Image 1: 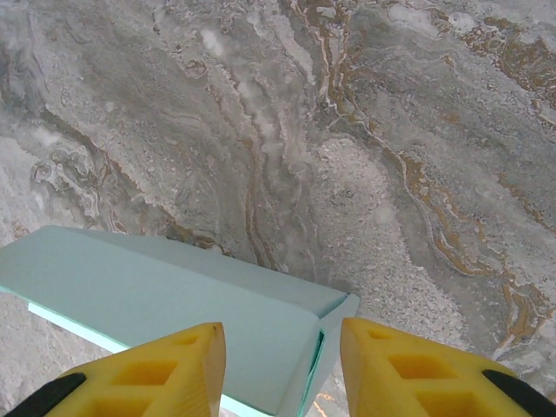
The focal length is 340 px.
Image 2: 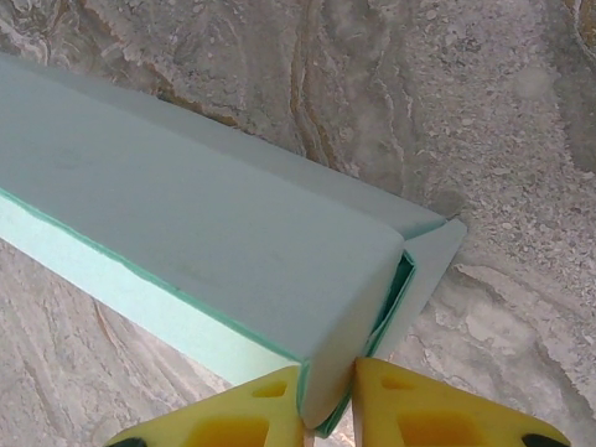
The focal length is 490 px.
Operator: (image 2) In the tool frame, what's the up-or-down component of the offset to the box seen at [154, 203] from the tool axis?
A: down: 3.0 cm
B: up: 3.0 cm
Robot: B
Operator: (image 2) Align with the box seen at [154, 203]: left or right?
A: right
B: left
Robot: B
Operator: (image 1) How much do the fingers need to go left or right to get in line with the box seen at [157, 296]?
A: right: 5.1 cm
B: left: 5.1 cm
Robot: B
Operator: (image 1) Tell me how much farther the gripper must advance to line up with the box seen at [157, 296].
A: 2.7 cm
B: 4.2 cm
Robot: B
